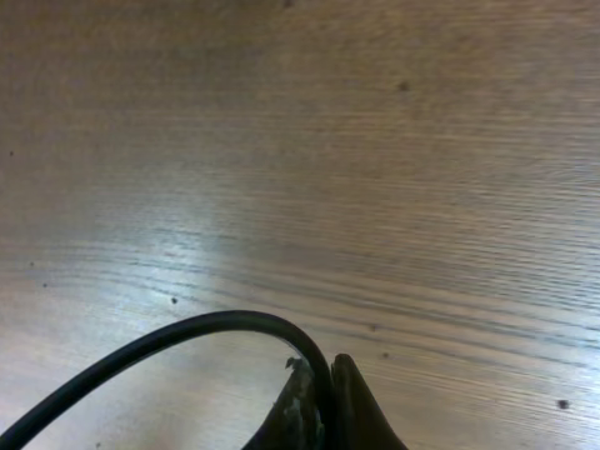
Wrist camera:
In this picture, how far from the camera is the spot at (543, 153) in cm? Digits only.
13.5

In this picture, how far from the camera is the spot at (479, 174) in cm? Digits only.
14.6

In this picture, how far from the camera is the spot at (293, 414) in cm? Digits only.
6.4

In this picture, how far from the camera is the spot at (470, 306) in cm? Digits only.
17.1

